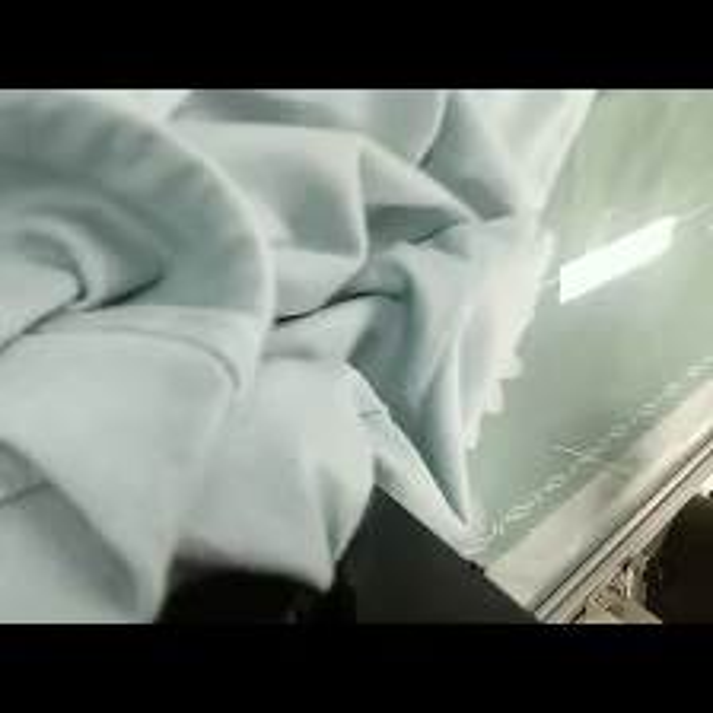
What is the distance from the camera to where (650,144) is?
0.376 meters

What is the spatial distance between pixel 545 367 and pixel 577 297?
1.48 inches

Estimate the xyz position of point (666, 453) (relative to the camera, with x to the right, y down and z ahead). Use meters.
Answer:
(0.215, 0.054, 0.491)

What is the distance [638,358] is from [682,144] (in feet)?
0.377

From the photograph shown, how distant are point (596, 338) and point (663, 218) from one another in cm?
8.0

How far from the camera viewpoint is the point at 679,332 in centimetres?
45.8

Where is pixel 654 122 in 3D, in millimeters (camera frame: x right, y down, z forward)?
(157, -120, 373)

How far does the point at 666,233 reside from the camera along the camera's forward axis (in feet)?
1.361

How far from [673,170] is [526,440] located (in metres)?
0.167

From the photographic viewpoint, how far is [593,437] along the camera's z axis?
41.1cm

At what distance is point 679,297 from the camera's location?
446 mm

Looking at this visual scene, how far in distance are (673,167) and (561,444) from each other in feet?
0.513

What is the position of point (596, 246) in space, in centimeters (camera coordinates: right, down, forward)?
(12.6, -5.9, 36.6)

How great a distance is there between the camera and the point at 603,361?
0.397 m

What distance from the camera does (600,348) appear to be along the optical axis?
0.391 meters

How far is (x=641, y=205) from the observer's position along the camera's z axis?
386 mm

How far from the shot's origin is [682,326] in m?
0.459
